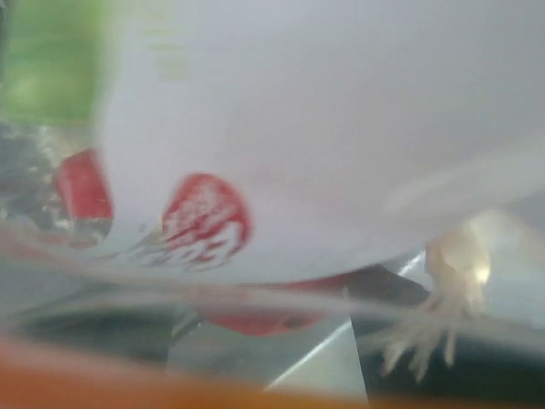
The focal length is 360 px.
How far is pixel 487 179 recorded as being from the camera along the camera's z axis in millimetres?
105

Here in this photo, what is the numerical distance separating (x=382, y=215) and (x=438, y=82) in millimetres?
44

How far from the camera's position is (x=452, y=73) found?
105 millimetres

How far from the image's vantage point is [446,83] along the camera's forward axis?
10.5 cm

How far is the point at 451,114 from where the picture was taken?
0.345 ft

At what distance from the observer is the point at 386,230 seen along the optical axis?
99 mm

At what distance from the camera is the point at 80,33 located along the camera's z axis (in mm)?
132

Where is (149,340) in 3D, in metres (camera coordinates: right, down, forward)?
(-0.034, 0.038, 0.100)

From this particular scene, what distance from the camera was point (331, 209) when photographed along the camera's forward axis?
101 mm

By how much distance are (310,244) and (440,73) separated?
0.06 meters

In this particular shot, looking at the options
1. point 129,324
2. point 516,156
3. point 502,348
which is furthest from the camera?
point 516,156

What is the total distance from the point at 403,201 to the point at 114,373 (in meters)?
0.09

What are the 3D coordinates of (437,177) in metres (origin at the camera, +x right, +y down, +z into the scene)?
(0.048, -0.008, 0.103)

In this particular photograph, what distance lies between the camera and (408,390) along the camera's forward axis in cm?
7.9

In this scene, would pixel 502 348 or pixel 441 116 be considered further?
pixel 441 116

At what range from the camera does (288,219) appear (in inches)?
3.95

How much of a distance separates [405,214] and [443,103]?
36mm

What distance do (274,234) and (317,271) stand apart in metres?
0.02

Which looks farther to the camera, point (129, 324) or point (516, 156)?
point (516, 156)

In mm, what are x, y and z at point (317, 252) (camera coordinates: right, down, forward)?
(12, 13, 98)

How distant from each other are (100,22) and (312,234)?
110 mm

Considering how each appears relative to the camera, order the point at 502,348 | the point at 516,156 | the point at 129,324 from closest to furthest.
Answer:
the point at 502,348
the point at 129,324
the point at 516,156
